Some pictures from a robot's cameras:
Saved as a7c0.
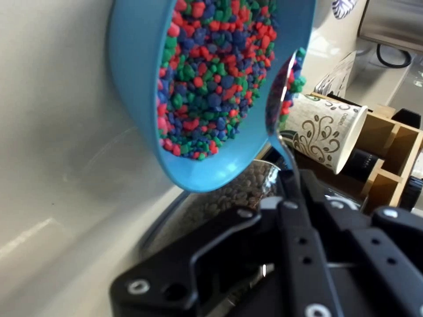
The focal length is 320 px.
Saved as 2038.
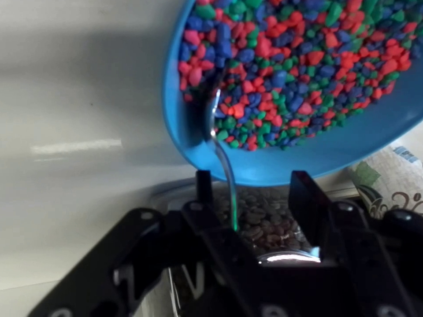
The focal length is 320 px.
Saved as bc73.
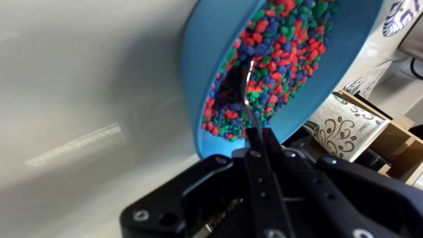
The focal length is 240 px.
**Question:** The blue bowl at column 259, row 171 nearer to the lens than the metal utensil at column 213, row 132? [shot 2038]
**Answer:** Nope

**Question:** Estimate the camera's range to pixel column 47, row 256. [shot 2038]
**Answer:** It's roughly 33.8 centimetres from the lens.

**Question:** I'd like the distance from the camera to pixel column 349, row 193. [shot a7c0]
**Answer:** 43.6 centimetres.

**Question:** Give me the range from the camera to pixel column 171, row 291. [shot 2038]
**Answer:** I'd say 22.3 centimetres.

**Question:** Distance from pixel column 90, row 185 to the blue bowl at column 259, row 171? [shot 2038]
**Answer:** It's about 14.7 centimetres.

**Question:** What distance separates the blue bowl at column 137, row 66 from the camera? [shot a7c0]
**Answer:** Approximately 15.0 centimetres.

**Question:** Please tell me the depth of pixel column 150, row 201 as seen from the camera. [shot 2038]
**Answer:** 30.5 centimetres.

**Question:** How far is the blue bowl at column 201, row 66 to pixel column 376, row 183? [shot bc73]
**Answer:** The distance is about 9.4 centimetres.

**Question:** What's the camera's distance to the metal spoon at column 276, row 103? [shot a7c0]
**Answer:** Estimated at 16.9 centimetres.

